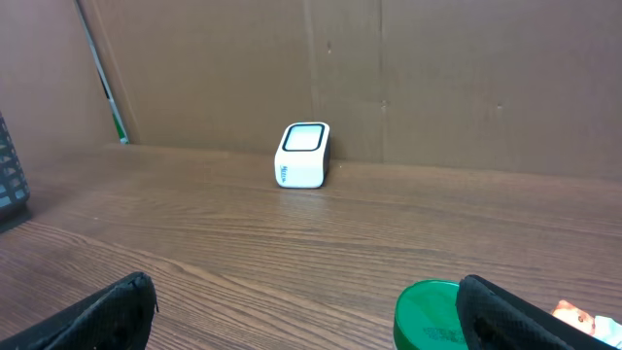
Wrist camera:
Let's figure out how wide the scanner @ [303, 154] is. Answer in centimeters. 9.7 cm
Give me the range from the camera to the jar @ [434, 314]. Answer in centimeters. 20.6 cm
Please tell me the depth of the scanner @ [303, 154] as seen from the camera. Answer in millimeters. 564 mm
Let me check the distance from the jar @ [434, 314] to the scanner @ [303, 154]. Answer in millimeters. 391 mm
